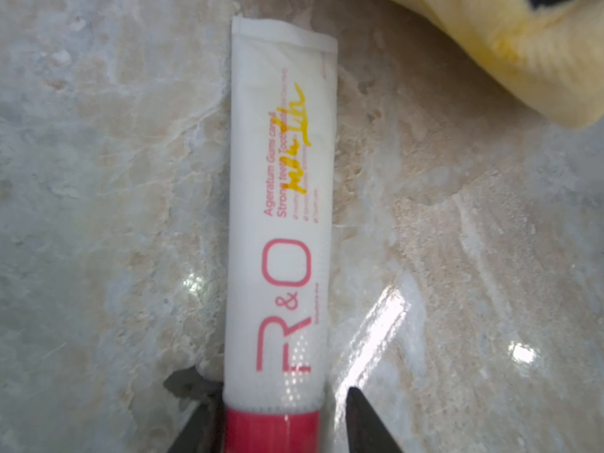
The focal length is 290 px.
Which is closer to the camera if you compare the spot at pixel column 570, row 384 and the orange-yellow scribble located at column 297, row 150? The orange-yellow scribble located at column 297, row 150.
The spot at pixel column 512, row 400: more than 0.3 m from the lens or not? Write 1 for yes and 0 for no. 0
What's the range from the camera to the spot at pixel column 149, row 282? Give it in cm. About 10.0 cm.
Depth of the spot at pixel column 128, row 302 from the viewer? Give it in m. About 0.097 m.
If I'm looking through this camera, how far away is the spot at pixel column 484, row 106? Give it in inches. About 6.2 in.
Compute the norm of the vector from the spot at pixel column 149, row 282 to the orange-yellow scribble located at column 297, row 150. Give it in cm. About 6.8 cm.
